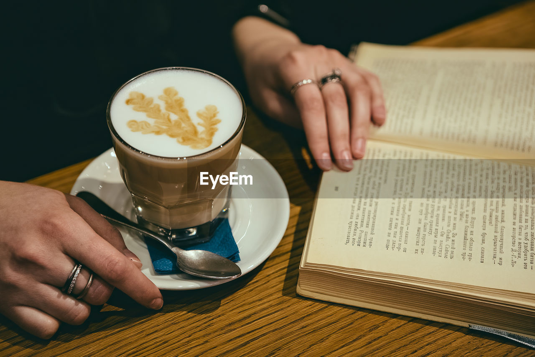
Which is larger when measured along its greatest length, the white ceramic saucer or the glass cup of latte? the white ceramic saucer
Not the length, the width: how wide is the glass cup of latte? 0.076 metres
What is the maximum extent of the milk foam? 0.081 metres
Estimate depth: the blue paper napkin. 0.348 metres
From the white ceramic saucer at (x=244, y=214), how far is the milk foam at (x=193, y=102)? 0.090 metres
